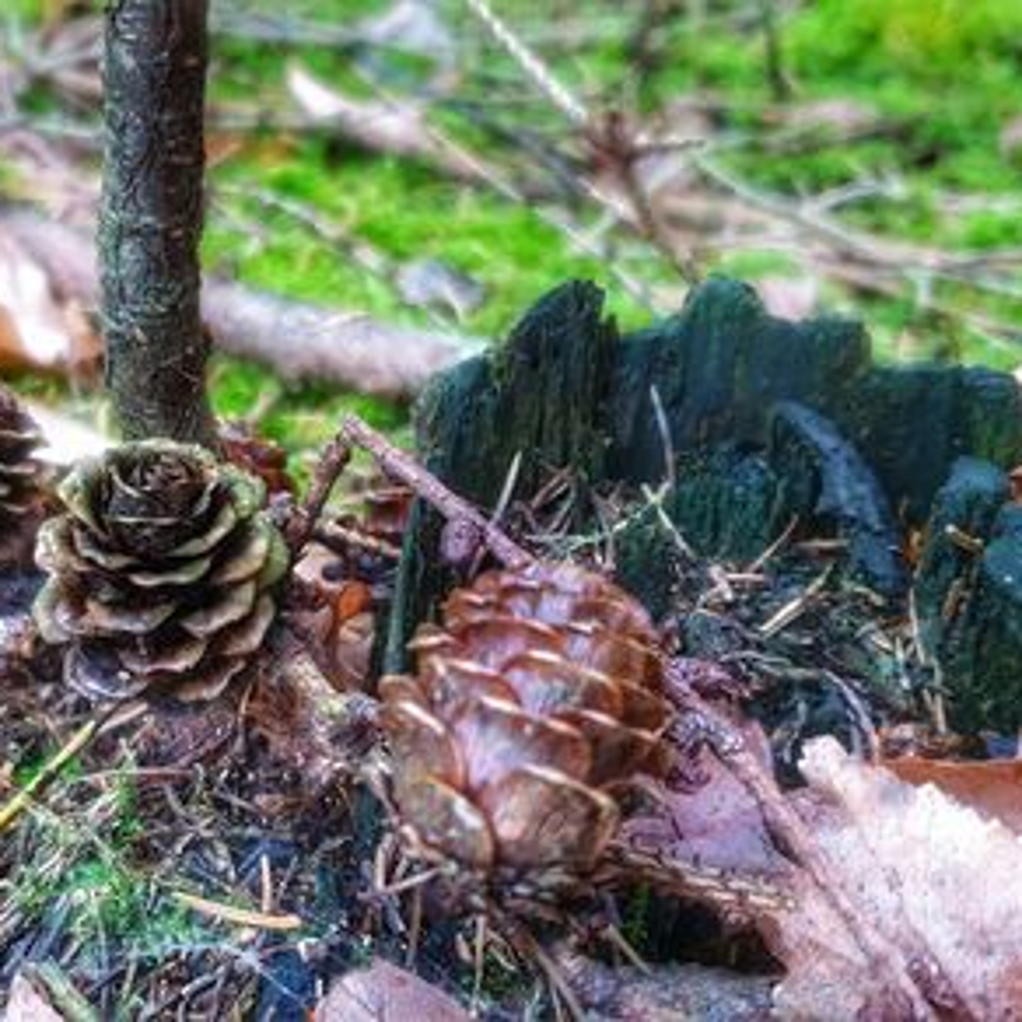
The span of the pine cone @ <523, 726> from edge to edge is 26 mm.
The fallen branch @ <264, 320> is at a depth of 405 mm.
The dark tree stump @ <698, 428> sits 277 mm from the camera.
